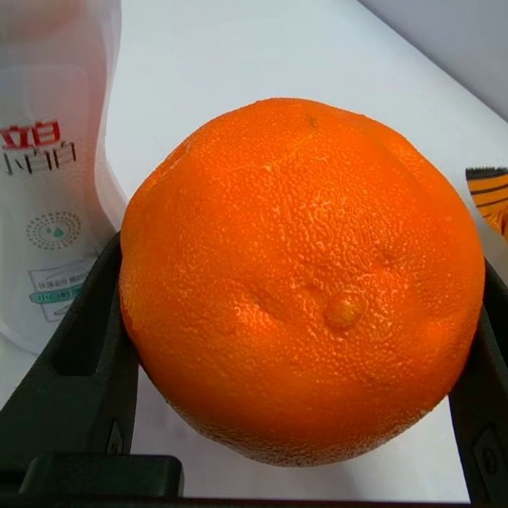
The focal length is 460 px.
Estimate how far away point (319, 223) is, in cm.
7.4
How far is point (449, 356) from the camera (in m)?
0.079
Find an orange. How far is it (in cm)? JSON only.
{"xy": [302, 274], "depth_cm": 7.4}
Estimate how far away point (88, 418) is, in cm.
7.3
